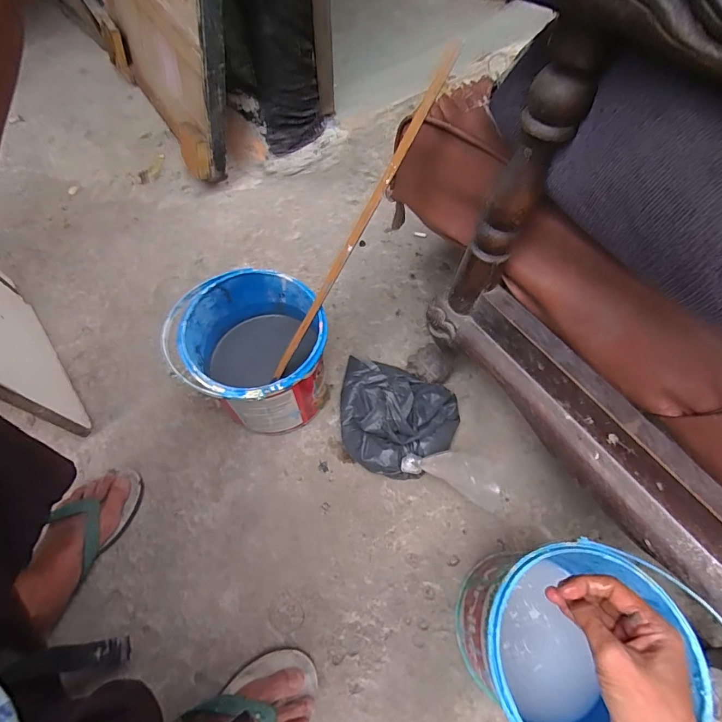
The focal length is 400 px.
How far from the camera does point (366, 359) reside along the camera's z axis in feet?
2.301

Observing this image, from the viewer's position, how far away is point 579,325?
0.398m

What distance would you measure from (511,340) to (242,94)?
2.801ft

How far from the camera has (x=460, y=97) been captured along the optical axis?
17.43 inches

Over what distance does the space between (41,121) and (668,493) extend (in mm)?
1493

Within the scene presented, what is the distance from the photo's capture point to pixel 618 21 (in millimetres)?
204

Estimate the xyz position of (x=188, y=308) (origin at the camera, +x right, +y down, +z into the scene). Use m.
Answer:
(-0.227, -0.068, 0.520)

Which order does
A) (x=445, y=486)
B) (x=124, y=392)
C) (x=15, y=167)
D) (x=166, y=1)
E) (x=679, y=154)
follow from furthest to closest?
(x=15, y=167) → (x=166, y=1) → (x=124, y=392) → (x=445, y=486) → (x=679, y=154)

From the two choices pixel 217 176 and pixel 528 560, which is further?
pixel 217 176

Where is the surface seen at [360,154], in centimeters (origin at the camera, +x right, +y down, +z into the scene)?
(-0.1, -50.1, 96.0)

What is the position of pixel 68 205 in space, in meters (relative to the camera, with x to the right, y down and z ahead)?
(-0.670, -0.356, 0.907)

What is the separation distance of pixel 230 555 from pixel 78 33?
1.586m

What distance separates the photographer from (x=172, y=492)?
59.9 centimetres

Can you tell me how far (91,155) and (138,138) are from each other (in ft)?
0.404

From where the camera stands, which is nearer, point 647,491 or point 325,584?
point 647,491

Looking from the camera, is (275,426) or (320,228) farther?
(320,228)

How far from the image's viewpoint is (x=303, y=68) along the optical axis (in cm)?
85.4

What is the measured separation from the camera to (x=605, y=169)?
10.54 inches

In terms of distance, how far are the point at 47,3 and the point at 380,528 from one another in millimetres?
1814

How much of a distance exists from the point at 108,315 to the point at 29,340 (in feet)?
0.422

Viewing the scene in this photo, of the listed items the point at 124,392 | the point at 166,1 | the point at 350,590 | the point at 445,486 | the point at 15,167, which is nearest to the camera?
the point at 350,590

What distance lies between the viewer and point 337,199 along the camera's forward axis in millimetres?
891

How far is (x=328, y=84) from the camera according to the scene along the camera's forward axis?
0.903 metres
